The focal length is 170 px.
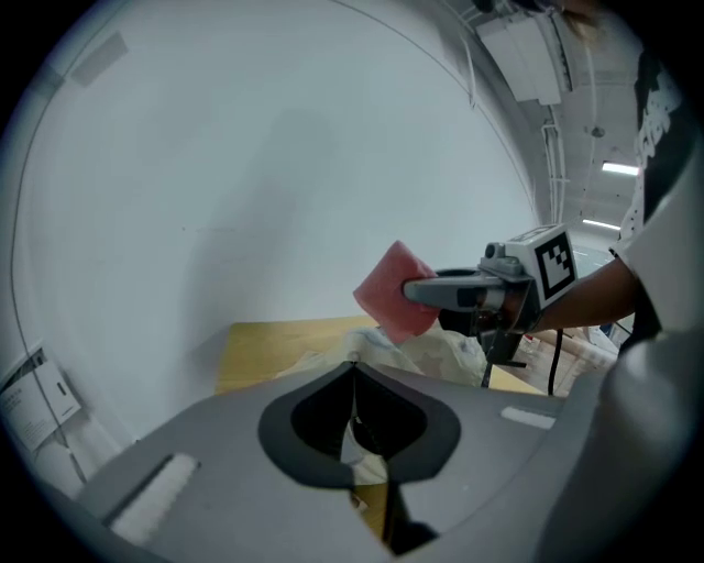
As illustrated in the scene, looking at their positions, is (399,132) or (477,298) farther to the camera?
(399,132)

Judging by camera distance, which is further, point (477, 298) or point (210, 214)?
point (210, 214)

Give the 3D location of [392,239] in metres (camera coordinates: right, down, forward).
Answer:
(0.140, -0.145, 0.571)

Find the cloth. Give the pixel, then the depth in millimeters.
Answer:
(393,288), 190 millimeters

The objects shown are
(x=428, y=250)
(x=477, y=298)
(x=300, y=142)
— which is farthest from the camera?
(x=428, y=250)

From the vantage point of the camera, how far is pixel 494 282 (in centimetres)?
13.4

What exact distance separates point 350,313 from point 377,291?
15.11 inches

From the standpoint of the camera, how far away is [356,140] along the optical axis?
422 millimetres

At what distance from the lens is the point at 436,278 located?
172 mm

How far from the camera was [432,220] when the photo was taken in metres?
0.65

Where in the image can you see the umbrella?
(446, 355)

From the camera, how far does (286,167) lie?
14.35 inches

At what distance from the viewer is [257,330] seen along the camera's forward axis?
0.39 metres

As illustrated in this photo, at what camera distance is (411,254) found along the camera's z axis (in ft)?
0.58

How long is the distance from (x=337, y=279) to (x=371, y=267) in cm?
12.8

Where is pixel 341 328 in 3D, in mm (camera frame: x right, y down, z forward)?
(-33, 143, 478)

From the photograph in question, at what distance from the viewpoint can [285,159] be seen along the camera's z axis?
35.7cm

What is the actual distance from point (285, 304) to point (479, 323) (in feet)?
1.48

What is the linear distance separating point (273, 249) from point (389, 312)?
0.35m
